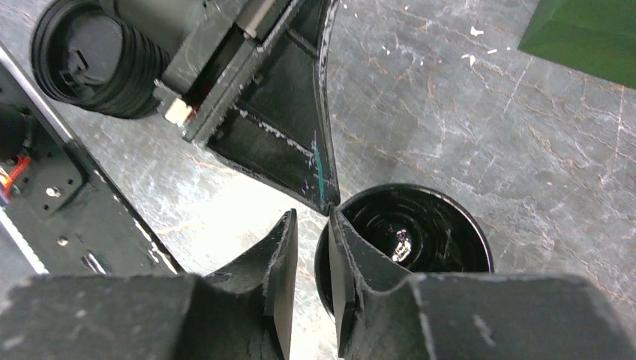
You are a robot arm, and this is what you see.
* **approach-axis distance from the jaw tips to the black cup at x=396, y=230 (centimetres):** 4
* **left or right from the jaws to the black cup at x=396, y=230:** right
